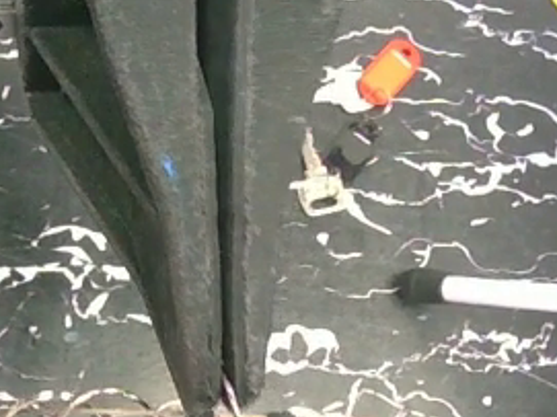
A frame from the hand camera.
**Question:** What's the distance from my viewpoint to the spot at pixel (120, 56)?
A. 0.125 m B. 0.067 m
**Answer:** A

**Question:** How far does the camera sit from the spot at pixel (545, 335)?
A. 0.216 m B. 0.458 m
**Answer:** B

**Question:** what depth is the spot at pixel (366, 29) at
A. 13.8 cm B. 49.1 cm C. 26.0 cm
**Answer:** B

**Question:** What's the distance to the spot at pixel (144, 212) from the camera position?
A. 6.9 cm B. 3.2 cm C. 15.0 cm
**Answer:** C

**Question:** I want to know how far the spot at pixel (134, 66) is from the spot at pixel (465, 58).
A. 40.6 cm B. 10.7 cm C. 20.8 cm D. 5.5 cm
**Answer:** A

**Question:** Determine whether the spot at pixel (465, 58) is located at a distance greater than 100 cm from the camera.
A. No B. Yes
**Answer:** A

